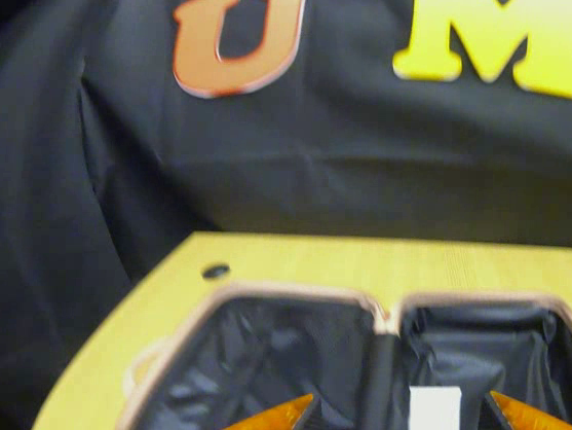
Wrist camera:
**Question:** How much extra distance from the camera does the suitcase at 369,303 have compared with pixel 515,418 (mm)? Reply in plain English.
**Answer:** Close to 247 mm.

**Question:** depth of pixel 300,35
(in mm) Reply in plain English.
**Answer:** Roughly 480 mm from the viewpoint.

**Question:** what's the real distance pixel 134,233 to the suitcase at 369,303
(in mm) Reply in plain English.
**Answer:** About 635 mm.

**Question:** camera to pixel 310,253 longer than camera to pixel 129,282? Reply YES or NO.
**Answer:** NO

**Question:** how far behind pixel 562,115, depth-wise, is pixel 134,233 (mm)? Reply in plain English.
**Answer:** 388 mm, approximately.

